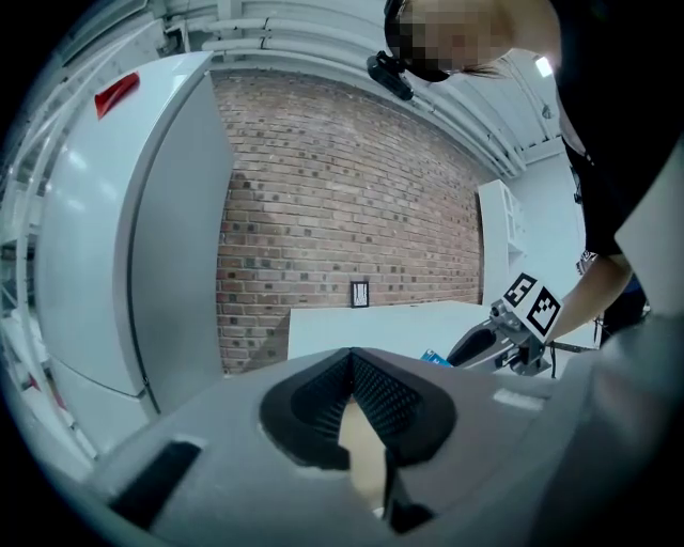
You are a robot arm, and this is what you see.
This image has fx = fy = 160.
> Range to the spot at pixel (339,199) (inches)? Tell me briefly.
The depth is 35.1 inches.
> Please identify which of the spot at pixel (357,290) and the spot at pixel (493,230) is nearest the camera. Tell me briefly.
The spot at pixel (357,290) is nearer.
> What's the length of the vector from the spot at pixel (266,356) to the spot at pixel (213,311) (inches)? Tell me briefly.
I'd say 14.3 inches.
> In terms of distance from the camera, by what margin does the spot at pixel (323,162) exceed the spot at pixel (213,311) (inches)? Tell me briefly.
About 10.5 inches.
